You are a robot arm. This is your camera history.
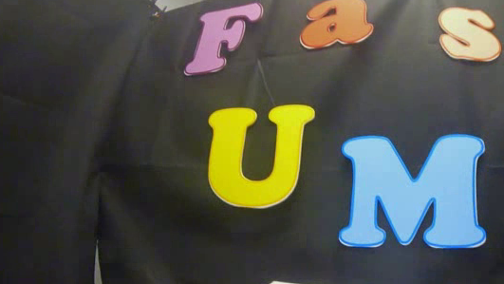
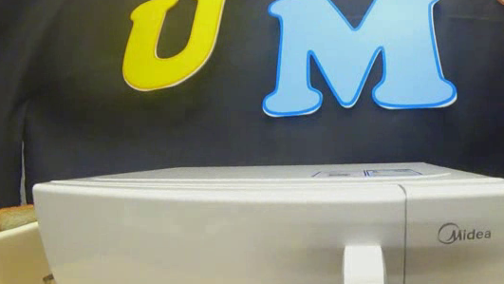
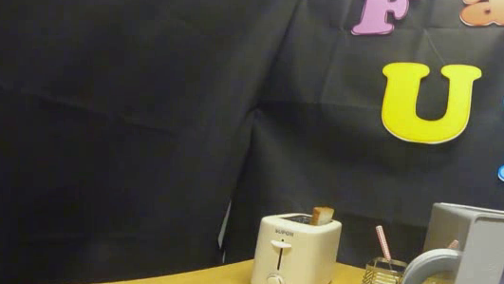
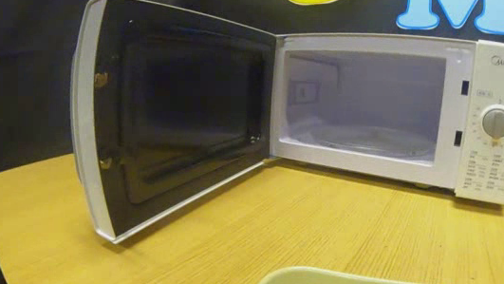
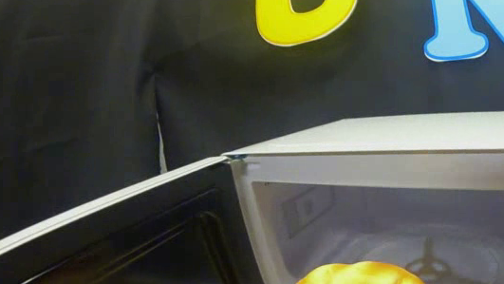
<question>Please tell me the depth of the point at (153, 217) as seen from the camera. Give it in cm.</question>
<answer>~19.5 cm</answer>
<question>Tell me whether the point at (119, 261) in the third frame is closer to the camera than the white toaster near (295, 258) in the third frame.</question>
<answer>nope</answer>
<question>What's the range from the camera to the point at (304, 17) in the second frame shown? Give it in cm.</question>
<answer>~56.1 cm</answer>
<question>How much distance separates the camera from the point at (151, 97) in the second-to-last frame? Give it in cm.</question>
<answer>~29.6 cm</answer>
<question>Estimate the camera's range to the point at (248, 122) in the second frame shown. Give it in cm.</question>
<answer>~58.2 cm</answer>
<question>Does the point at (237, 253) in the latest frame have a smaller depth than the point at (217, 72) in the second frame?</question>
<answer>yep</answer>
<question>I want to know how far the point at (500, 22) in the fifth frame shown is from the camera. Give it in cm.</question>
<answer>~34.2 cm</answer>
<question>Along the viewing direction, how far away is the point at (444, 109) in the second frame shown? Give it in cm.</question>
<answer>~45.4 cm</answer>
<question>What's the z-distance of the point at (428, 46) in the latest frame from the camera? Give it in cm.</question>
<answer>~44.2 cm</answer>
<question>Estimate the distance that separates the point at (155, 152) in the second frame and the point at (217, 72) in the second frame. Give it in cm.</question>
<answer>~22.7 cm</answer>
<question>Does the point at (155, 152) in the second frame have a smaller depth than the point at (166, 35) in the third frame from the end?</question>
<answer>yep</answer>
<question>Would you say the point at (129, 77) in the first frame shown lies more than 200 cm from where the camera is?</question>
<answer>nope</answer>
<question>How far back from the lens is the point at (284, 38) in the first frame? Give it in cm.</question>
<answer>~92.7 cm</answer>
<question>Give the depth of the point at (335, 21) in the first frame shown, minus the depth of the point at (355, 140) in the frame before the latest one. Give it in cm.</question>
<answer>35.6 cm</answer>
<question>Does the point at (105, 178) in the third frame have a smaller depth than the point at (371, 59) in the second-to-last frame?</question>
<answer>nope</answer>
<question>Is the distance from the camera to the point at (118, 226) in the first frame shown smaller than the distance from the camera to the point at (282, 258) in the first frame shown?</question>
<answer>nope</answer>
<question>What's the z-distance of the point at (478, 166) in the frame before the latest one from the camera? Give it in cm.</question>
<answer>~30.5 cm</answer>
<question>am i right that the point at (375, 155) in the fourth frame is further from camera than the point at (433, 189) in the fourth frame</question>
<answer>yep</answer>
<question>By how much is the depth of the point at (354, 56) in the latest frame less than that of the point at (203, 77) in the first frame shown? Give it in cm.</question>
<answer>44.9 cm</answer>
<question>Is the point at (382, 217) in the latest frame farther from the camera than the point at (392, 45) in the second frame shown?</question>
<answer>nope</answer>
